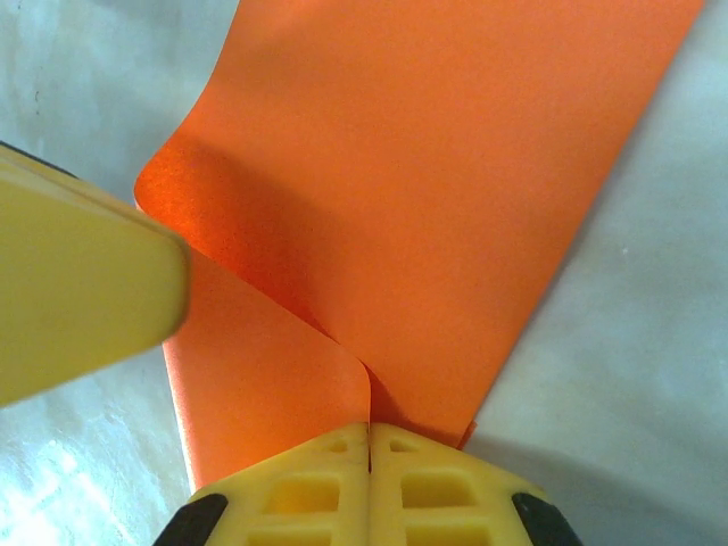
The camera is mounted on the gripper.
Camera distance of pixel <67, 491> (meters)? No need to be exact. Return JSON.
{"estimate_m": 0.15}
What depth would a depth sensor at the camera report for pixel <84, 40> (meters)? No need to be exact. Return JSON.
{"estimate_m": 0.15}
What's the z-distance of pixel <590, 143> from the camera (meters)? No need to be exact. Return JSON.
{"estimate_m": 0.07}
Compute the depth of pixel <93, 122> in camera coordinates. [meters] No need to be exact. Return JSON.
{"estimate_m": 0.14}
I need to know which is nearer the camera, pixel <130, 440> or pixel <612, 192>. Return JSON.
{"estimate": "pixel <612, 192>"}
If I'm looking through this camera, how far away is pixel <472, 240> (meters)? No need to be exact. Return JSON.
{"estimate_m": 0.08}
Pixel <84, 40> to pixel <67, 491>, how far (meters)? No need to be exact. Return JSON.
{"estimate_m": 0.15}
